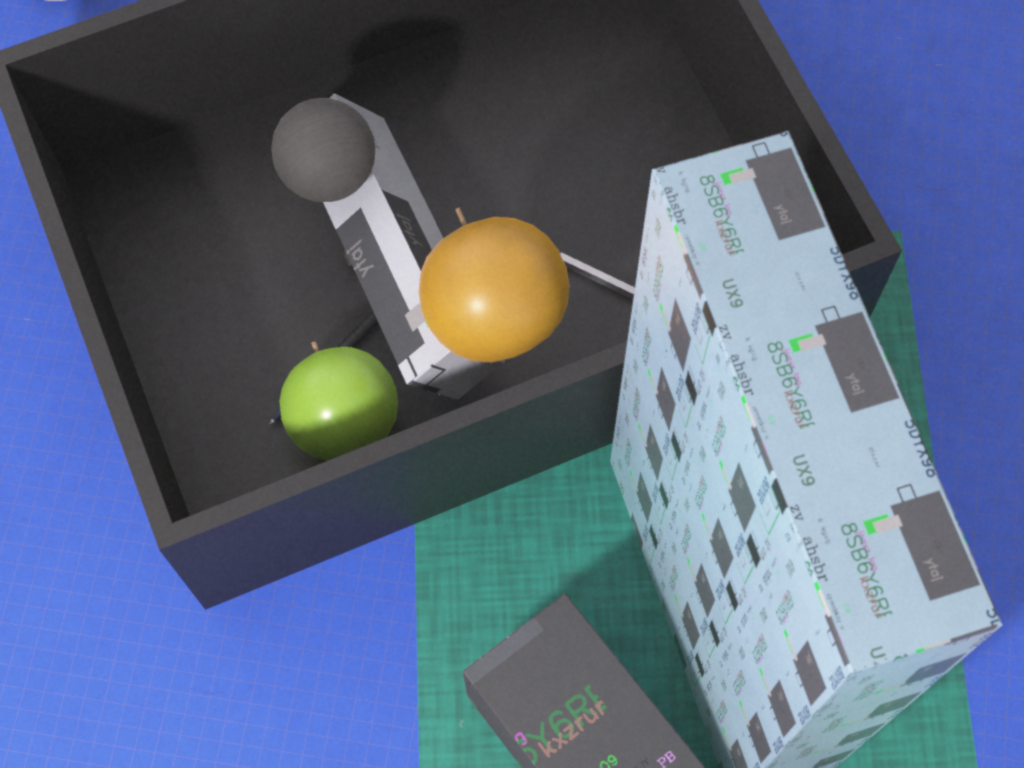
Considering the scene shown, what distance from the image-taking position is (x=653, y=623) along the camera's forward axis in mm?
884

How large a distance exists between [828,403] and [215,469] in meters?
0.445

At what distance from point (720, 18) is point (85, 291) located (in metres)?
0.385

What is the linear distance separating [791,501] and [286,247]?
484 mm

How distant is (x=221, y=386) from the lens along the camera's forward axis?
3.066 ft

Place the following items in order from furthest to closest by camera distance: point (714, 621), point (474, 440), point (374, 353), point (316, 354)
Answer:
point (374, 353) > point (316, 354) > point (474, 440) > point (714, 621)

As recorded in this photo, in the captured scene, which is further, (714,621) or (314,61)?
(314,61)

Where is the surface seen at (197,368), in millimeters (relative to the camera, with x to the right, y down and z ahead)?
(-181, -9, 939)

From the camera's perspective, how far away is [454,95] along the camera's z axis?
3.295ft

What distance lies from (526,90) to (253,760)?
0.432 meters

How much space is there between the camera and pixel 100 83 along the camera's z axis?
3.041ft

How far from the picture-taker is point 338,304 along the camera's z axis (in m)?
0.953

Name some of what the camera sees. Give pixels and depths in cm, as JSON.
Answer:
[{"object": "ball", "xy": [323, 150], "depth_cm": 86.8}]

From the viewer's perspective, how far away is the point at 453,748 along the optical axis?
33.89 inches

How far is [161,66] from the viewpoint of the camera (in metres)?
0.936

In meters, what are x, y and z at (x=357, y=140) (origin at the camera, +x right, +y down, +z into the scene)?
(-0.083, -0.131, 0.877)

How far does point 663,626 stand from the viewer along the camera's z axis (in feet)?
2.900

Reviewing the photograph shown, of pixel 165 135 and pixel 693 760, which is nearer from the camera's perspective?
pixel 693 760
